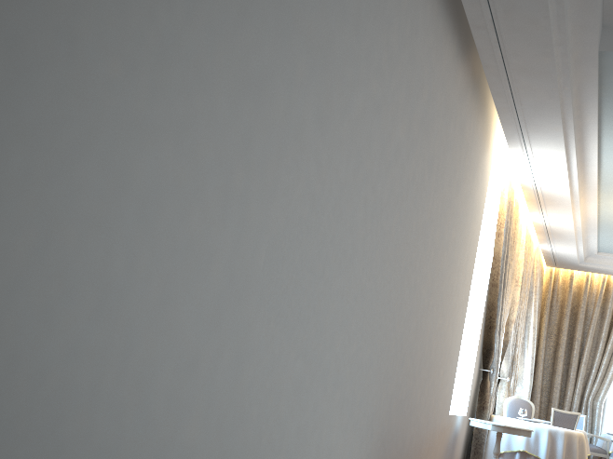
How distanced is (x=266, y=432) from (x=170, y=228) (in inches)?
65.0

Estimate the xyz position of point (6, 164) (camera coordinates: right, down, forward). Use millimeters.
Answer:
(-852, -184, 2418)

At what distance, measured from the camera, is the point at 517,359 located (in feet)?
45.8

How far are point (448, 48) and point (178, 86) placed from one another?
455 centimetres

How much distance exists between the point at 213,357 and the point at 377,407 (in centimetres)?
312

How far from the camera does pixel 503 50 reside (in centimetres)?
730

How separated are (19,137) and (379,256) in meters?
3.92

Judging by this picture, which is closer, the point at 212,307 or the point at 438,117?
the point at 212,307

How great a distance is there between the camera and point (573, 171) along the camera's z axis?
1056cm

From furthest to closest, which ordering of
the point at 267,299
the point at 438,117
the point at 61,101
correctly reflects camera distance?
the point at 438,117, the point at 267,299, the point at 61,101

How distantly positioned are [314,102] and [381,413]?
3180 millimetres

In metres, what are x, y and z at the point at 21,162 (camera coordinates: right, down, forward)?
(-0.83, -0.19, 2.48)

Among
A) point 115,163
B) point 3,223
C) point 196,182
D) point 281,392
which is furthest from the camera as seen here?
point 281,392

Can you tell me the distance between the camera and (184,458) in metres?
3.64

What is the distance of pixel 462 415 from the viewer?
10725 millimetres

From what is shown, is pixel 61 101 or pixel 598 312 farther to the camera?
pixel 598 312

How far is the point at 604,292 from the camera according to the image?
16.9 metres

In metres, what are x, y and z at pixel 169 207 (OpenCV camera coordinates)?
(-0.53, -0.09, 3.26)

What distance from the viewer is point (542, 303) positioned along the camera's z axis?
56.9ft

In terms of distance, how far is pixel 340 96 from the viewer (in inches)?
193

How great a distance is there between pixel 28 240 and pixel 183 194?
0.90m

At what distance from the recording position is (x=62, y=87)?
2.60 meters

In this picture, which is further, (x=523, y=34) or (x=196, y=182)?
(x=523, y=34)
